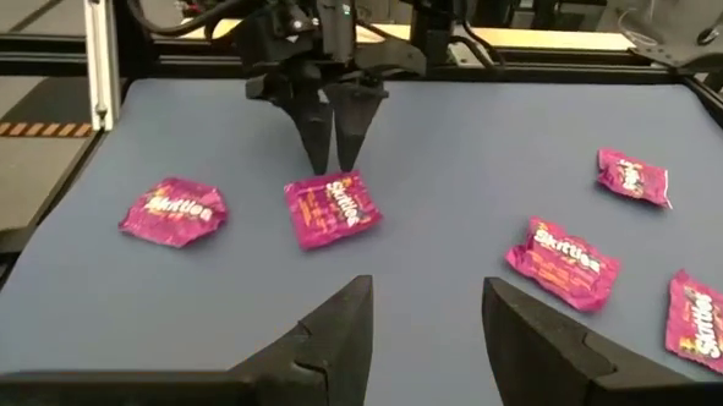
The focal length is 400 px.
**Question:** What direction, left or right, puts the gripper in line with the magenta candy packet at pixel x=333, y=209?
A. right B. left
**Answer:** B.

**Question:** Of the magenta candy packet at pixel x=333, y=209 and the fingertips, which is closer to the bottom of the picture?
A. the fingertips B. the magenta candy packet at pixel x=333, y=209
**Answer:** A.

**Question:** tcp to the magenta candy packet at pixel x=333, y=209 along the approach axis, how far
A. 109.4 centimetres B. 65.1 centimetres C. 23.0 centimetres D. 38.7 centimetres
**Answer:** C.

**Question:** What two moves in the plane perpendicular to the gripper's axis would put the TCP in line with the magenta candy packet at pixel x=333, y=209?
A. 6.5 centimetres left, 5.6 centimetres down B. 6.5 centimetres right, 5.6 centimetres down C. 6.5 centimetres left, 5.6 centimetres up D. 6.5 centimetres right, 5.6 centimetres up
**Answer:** A.

